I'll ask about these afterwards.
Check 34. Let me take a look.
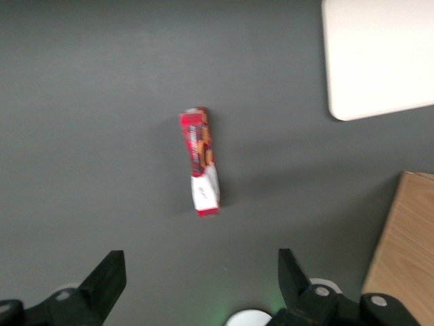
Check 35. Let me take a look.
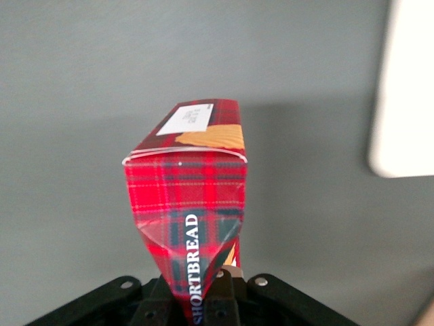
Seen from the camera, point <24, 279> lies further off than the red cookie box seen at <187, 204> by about 0.32 meters.
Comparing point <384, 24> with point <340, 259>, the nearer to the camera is point <384, 24>.
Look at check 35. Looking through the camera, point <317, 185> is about 0.35 meters away.
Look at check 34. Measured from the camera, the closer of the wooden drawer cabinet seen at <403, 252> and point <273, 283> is the wooden drawer cabinet seen at <403, 252>.
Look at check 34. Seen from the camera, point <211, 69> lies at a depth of 0.55 meters.
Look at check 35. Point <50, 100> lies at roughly 0.31 meters from the camera.
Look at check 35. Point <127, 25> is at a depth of 0.28 meters.
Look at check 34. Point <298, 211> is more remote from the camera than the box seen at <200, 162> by 0.15 meters.
